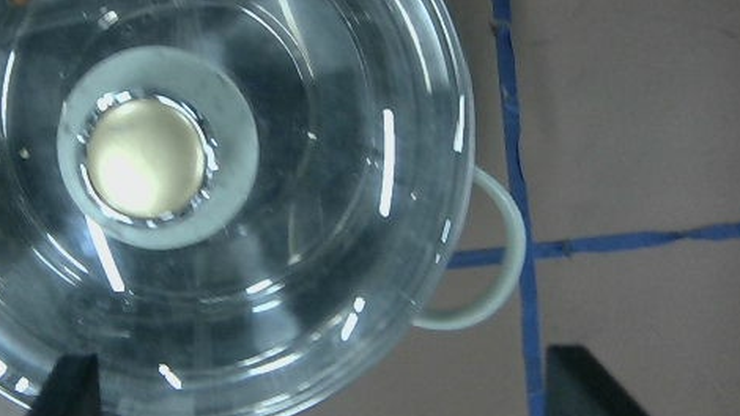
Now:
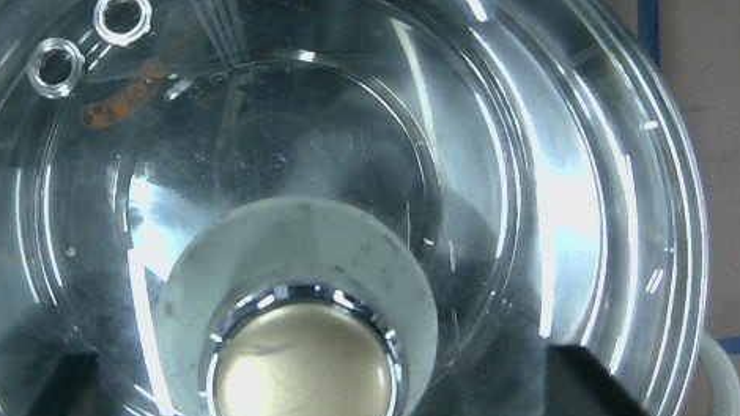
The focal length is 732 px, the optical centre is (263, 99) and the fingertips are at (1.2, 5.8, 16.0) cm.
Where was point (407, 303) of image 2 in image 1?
[234, 122]
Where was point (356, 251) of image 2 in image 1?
[197, 84]
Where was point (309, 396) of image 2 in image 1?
[147, 160]
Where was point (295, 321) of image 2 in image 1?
[139, 111]
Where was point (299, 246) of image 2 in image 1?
[154, 75]
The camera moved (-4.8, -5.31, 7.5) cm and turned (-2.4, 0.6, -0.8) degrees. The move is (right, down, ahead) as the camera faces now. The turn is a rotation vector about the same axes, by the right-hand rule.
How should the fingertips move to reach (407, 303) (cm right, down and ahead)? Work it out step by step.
In image 1: (234, 122)
Lens distortion: small
Corrected for the turn = (234, 122) rotated by (2.4, -0.6, 0.8) degrees = (226, 91)
Shift in y = 91 − 303 = -212 px
Pixels from centre = 91 − 99 = -8 px
Depth = (focal length × move down − pixels from centre × move ahead) / shift = (732 × (-5.31) − (-8) × 7.5) / (-212) = (-3886.92 − (-60)) / (-212) = -3826.92 / (-212) = 18.1 cm
Right of the camera = (x − centre x) × depth / focal length = (407 − 263) × 18.1 / 732 = 3.6 cm
Down from the camera = (y − centre y) × depth / focal length = (303 − 99) × 18.1 / 732 = 5.0 cm
From the fingertips = (right, down, depth) − fingertips = (3.6, 5.0, 18.1) − (1.2, 5.8, 16.0) = (2.4, -0.8, 2.1) cm
Between the fingers? no
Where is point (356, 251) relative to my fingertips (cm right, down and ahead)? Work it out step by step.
In image 1: (197, 84)
Lens distortion: small
Corrected for the turn = (197, 84) rotated by (2.4, -0.6, 0.8) degrees = (190, 52)
Shift in y = 52 − 251 = -199 px
Pixels from centre = 52 − 99 = -47 px
Depth = (focal length × move down − pixels from centre × move ahead) / shift = (732 × (-5.31) − (-47) × 7.5) / (-199) = (-3886.92 − (-352.5)) / (-199) = -3534.42 / (-199) = 17.8 cm
Right of the camera = (x − centre x) × depth / focal length = (356 − 263) × 17.8 / 732 = 2.3 cm
Down from the camera = (y − centre y) × depth / focal length = (251 − 99) × 17.8 / 732 = 3.7 cm
From the fingertips = (right, down, depth) − fingertips = (2.3, 3.7, 17.8) − (1.2, 5.8, 16.0) = (1.1, -2.1, 1.8) cm
Between the fingers? no
